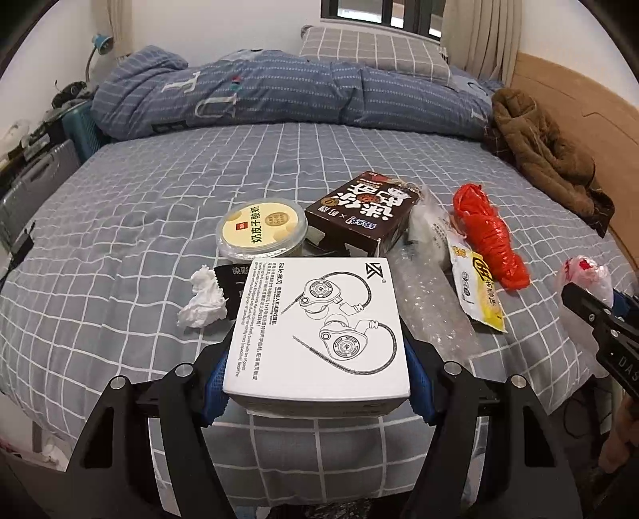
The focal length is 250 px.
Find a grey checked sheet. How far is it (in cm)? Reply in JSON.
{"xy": [120, 292], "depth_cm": 21.7}
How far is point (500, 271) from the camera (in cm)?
25.4
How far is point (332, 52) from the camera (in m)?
0.676
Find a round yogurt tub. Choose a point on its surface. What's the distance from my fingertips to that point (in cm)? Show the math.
Where the fingertips would meet: at (316, 326), depth ≈ 13.1 cm
Round yogurt tub: at (267, 228), depth ≈ 21.4 cm
Ahead = object depth - fingertip depth = 21.4 - 13.1 = 8.3 cm
Right of the fingertips ≈ -4.4 cm
Down from the fingertips ≈ -6.5 cm
Straight-line distance = √(ahead² + right² + down²) = √(8.3² + (-4.4)² + (-6.5)²) = 11.4 cm
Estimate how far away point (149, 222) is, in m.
0.304
